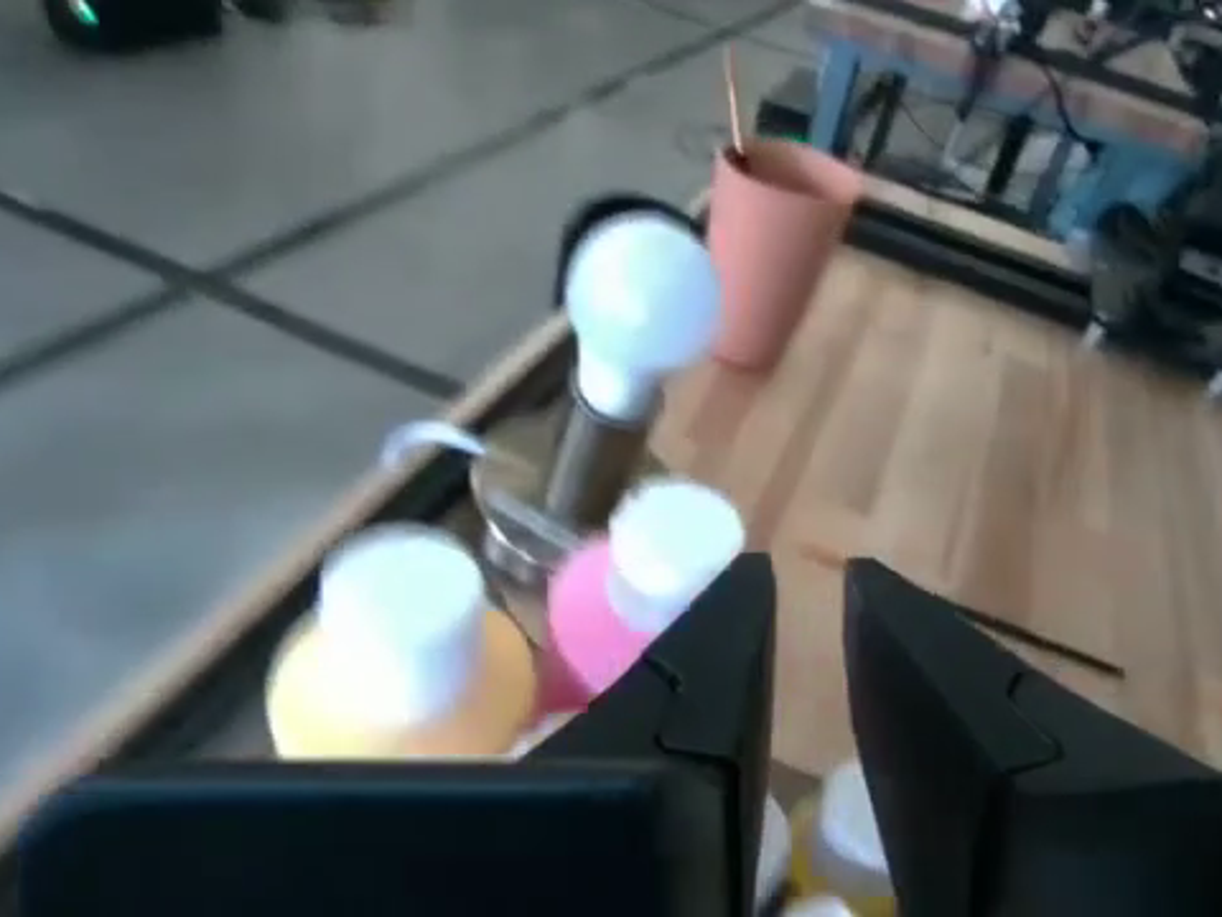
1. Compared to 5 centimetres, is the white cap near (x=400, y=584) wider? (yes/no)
No
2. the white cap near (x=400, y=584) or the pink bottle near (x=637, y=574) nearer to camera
The white cap
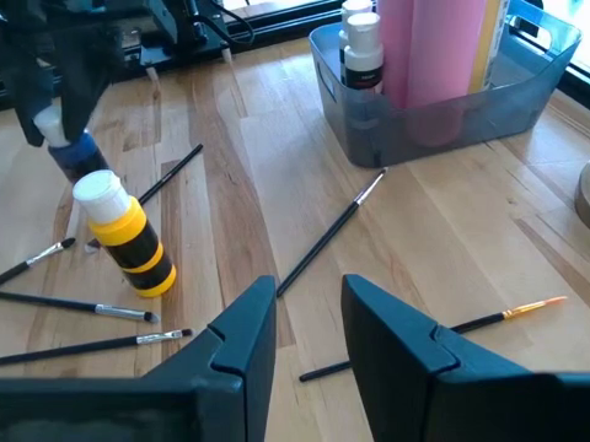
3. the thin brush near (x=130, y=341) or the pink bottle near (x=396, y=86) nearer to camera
The thin brush
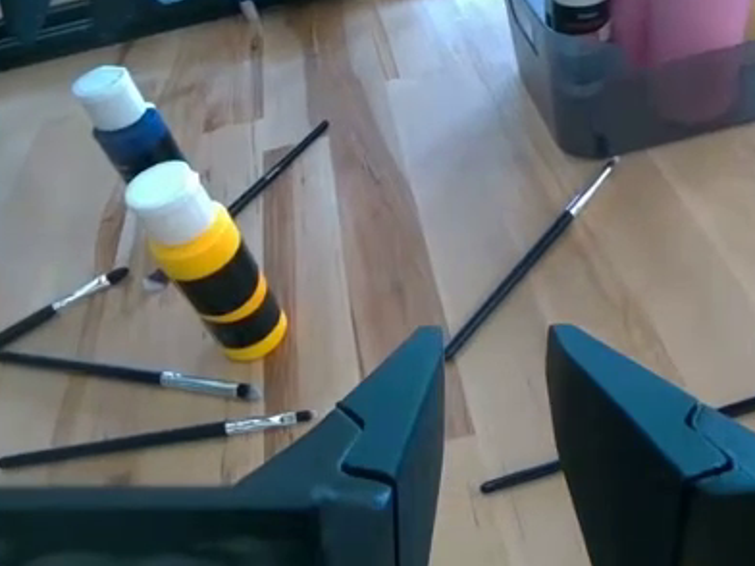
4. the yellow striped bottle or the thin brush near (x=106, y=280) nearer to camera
The yellow striped bottle
